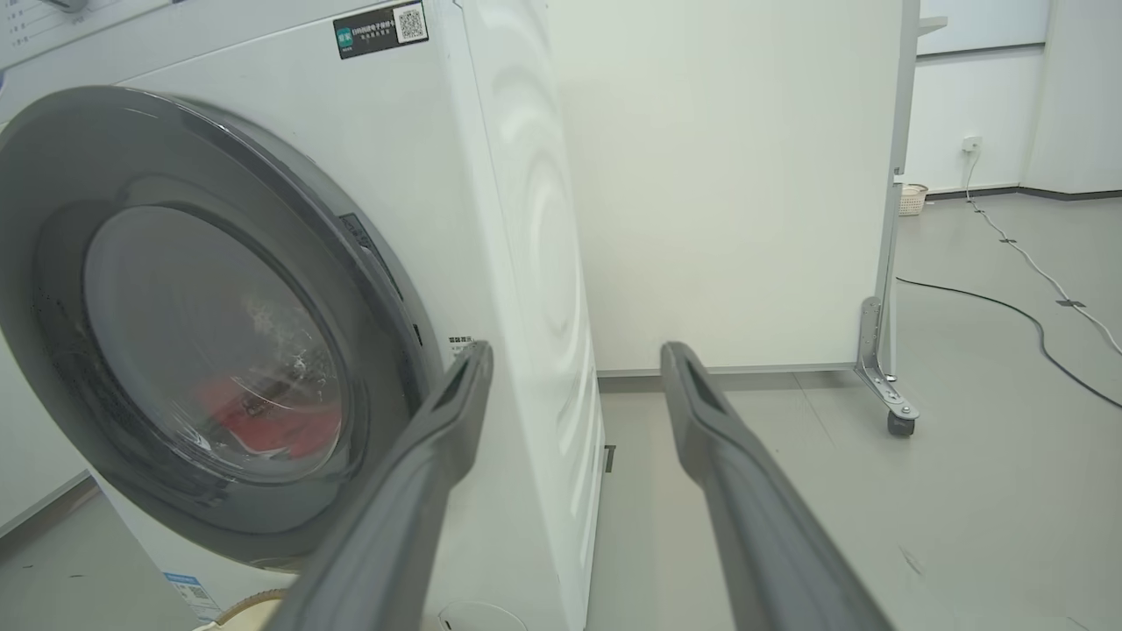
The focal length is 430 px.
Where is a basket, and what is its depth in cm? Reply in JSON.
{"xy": [913, 195], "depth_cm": 189.0}
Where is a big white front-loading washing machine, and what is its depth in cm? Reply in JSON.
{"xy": [286, 204], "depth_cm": 27.7}
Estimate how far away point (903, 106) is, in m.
0.679
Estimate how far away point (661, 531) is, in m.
0.644
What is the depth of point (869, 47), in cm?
64.9
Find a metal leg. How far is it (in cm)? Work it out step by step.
Position in the image: (901, 410)
Edges: (861, 314), (901, 435)
Size in pixels = sqrt((901 - 861)**2 + (435 - 314)**2) = 127 px
Actual size ~ 22.7 cm
Distance = focal length * actual size / size in pixels = 430 * 22.7 / 127 = 76.9 cm
